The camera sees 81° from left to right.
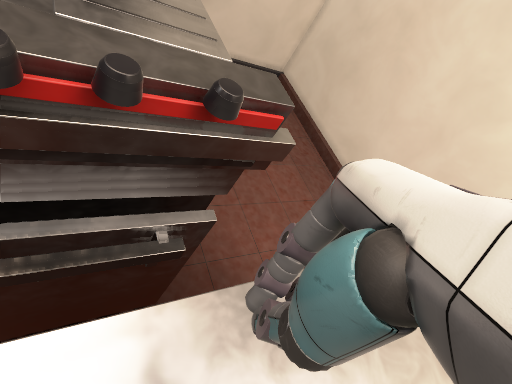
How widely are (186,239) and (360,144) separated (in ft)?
5.886

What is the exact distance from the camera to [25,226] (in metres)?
0.471

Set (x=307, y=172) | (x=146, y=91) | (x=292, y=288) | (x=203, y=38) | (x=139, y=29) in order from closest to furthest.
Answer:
(x=292, y=288), (x=146, y=91), (x=139, y=29), (x=203, y=38), (x=307, y=172)

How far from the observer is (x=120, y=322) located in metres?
0.306

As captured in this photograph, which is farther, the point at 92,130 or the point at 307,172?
the point at 307,172

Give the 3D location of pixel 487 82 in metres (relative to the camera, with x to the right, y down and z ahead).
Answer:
(1.194, -0.565, 1.547)

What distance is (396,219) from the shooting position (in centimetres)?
9.4

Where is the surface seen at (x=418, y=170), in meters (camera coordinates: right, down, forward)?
(0.995, -0.132, 1.837)

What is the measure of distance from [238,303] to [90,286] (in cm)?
49.8

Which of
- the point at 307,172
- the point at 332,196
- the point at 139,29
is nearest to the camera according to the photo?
the point at 332,196

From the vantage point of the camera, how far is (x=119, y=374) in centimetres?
28.0

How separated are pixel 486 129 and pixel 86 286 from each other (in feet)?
6.187

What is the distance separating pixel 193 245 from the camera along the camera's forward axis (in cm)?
72.6

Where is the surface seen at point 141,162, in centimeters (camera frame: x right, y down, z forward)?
(-17.0, -4.4, 44.6)

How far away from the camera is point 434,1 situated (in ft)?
5.712

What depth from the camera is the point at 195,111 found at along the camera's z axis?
0.381 metres

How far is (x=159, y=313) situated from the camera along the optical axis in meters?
0.329

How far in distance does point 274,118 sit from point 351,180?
33.3cm

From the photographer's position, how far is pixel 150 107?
35.1 cm

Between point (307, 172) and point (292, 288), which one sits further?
point (307, 172)

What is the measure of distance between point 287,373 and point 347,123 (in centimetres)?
212.7

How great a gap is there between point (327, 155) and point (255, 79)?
6.474 feet
